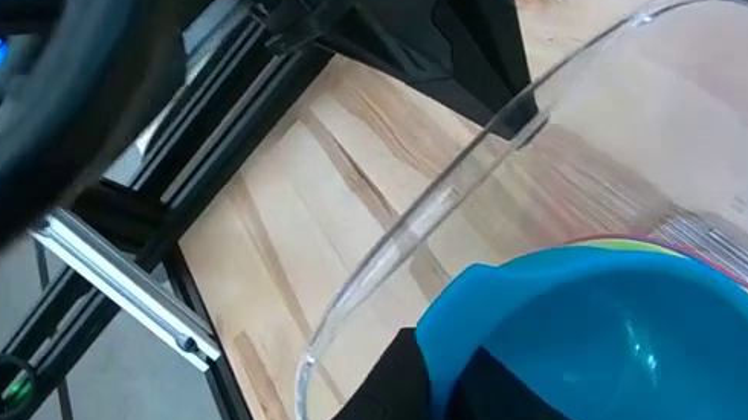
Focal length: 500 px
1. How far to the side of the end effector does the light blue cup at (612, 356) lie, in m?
right by 0.042
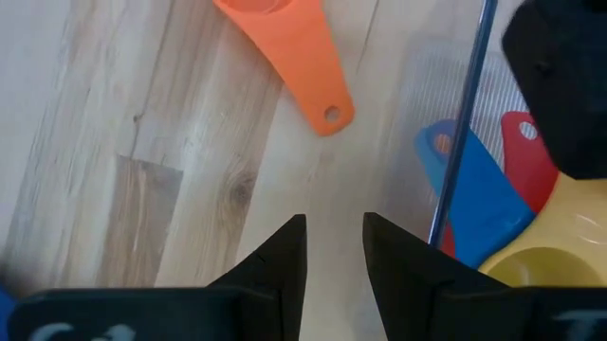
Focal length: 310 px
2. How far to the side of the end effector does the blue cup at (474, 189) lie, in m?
right by 0.069
